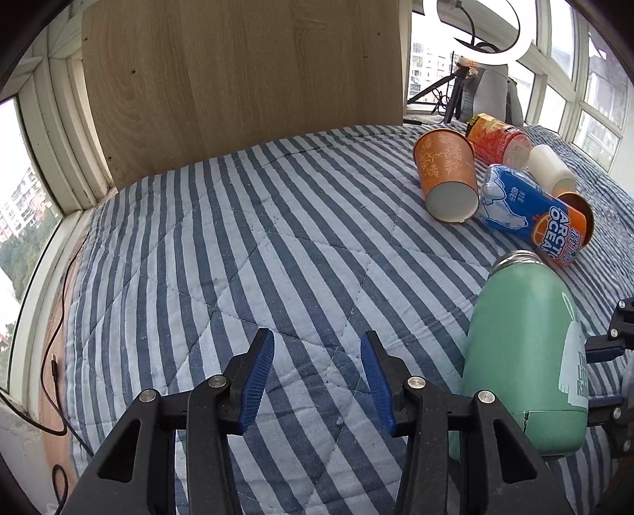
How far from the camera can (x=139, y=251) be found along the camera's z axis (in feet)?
0.652

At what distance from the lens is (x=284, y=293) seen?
163 millimetres

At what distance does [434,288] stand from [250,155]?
0.284 m

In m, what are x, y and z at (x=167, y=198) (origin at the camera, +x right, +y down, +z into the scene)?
(-0.186, -0.089, 0.252)

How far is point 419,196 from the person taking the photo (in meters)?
0.235

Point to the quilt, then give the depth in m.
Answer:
(238,258), 0.186 m

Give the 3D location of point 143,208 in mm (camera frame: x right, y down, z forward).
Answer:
(-223, -78, 246)

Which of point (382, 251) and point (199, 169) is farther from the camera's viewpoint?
point (199, 169)

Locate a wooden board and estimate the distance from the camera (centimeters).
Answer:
(238, 79), 26.8 centimeters

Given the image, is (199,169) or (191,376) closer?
(191,376)

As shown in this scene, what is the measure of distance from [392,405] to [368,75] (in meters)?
0.473

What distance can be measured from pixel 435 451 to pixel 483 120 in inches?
17.31

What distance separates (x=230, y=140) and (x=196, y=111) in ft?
0.249

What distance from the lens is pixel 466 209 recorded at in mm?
188

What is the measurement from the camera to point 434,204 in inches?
7.79

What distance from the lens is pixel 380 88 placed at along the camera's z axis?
0.349 m

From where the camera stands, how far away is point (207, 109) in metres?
0.282

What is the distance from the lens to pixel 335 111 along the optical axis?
35.8cm

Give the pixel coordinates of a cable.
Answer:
(55, 370)

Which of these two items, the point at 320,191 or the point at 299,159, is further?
the point at 299,159
